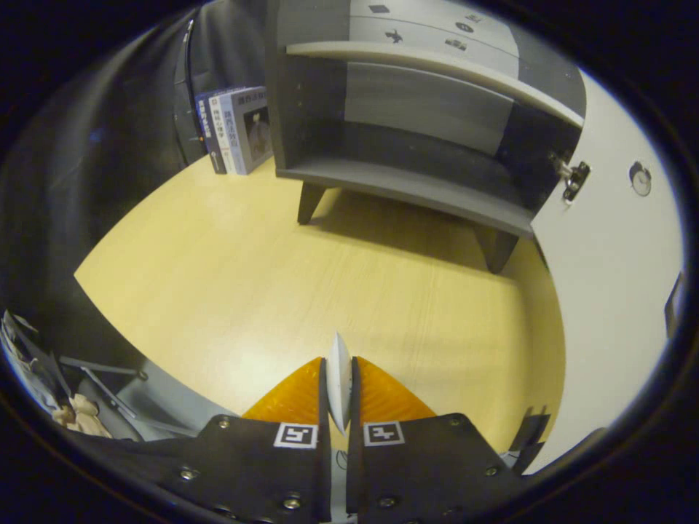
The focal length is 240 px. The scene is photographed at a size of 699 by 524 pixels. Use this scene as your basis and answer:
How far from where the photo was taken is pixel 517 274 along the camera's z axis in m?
0.35

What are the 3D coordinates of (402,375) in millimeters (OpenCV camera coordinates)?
(62, 149, 241)

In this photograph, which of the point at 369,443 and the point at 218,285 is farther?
the point at 218,285

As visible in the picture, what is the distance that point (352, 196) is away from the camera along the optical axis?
1.486 feet

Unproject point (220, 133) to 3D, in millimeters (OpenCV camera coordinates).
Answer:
(-286, -341, 409)

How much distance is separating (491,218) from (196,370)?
1.411 ft

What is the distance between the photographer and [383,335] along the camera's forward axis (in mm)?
275

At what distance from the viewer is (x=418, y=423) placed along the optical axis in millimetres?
63

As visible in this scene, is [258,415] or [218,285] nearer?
[258,415]

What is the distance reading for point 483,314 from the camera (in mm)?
296

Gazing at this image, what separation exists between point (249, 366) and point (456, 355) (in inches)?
10.09

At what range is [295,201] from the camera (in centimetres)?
44.1

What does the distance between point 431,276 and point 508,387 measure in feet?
0.72

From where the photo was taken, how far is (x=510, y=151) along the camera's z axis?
0.35m

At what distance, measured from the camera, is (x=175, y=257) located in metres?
0.34

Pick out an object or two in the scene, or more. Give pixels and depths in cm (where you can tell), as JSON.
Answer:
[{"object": "small grey cabinet", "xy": [407, 131], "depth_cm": 45.4}, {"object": "round knob", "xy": [641, 178]}, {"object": "metal hinge", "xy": [571, 178]}, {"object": "wooden tabletop", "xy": [306, 284], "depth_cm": 32.0}, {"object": "white cabinet door", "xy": [611, 240]}]

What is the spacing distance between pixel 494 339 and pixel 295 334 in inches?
10.57

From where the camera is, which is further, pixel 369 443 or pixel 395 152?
pixel 395 152
